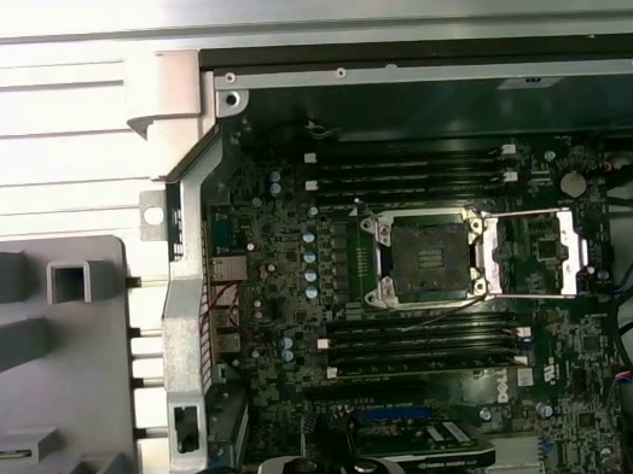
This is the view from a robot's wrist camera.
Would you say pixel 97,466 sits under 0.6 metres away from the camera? Yes.
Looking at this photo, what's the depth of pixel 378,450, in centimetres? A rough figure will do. ~30 centimetres.
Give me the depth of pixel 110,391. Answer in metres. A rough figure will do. ~0.36 metres.
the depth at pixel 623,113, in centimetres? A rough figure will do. ~33 centimetres.
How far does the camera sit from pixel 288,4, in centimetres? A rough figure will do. ~39 centimetres.
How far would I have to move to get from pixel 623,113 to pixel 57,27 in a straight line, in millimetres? ~430 millimetres.
